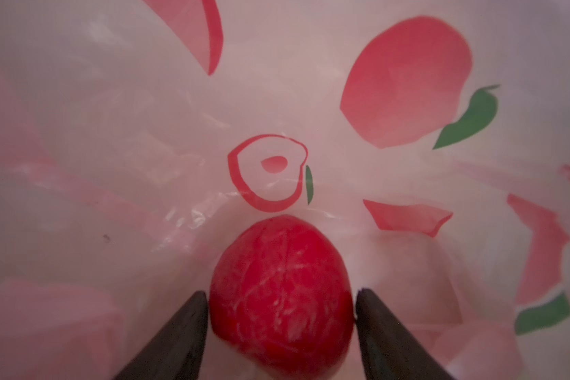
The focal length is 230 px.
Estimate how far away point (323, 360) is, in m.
0.078
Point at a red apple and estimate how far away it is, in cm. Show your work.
Position in the image: (280, 282)
Edges: (222, 256), (351, 335)
Span in the image = √((351 - 222)² + (335 - 256)²) = 151 px
True span ≈ 5.7 cm
Distance = focal length · true span / span in the image = 230 · 5.7 / 151 = 8.7 cm
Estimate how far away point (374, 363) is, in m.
0.080
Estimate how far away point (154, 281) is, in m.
0.121
